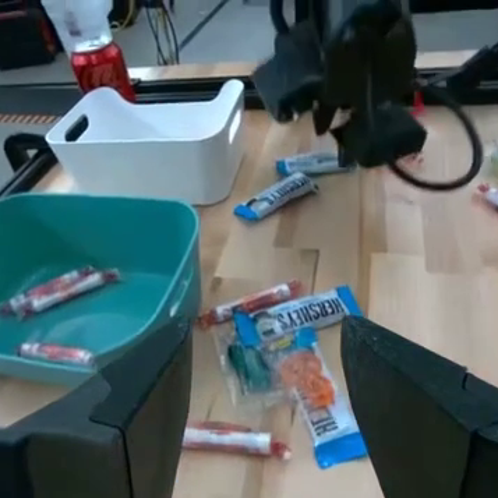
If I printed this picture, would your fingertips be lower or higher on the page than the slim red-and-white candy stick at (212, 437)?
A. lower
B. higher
B
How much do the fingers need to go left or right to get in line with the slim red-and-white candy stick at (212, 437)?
Left: 2.0 cm.
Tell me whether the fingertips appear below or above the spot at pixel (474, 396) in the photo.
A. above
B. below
A
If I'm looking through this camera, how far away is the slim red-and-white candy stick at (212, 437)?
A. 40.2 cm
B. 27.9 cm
B
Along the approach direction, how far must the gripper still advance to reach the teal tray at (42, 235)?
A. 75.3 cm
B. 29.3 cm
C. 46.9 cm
B
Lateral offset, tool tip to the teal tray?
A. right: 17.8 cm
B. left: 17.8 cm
B
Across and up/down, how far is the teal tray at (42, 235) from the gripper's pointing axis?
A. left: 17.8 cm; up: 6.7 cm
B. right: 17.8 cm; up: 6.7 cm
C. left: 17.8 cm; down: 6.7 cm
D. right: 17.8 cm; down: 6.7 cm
C
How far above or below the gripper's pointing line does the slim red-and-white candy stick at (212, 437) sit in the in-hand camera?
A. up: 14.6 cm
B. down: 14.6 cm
B
